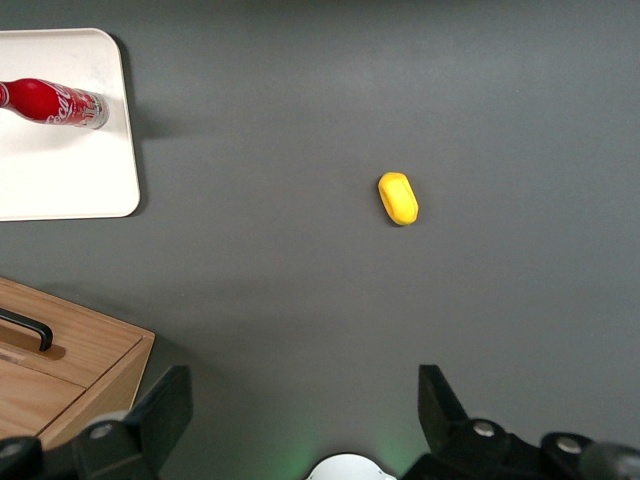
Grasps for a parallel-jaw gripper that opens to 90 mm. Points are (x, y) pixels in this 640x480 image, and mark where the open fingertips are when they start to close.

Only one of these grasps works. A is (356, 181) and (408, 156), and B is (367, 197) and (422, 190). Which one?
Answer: B

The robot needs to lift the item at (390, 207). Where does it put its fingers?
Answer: [[377, 206], [415, 189]]

